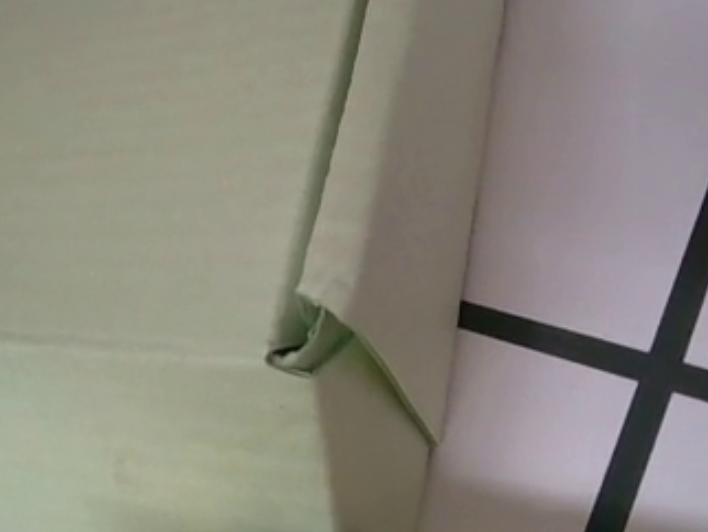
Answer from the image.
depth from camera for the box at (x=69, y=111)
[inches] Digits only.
4.0

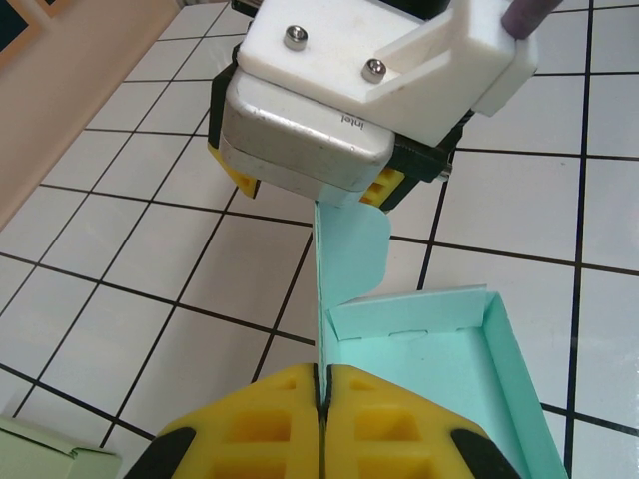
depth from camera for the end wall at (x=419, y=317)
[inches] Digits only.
10.2

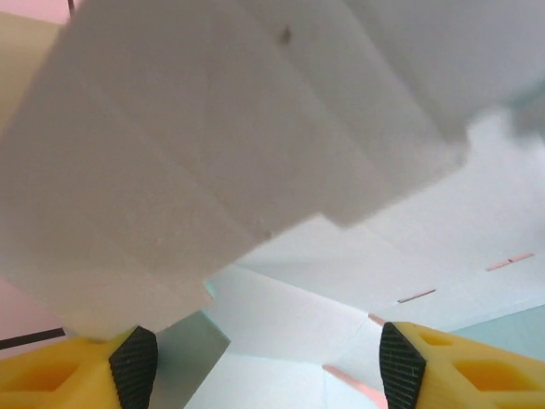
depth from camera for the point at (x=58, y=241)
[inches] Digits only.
2.6

